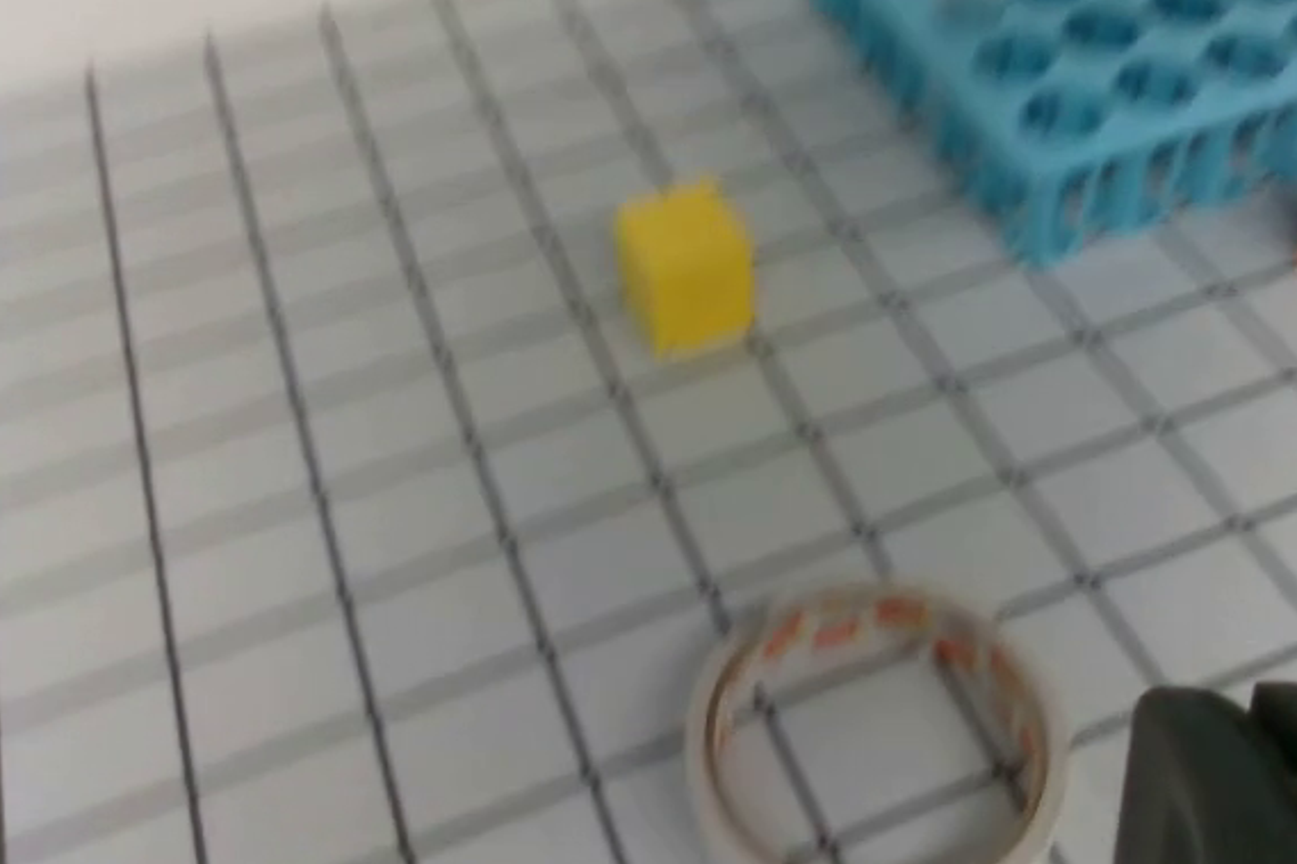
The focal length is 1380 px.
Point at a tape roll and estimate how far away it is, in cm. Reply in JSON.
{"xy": [833, 628], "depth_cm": 38.8}
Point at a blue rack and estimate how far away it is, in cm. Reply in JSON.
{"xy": [1197, 33], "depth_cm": 46.3}
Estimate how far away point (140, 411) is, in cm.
47.9
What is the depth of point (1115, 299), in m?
0.48
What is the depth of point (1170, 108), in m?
0.46
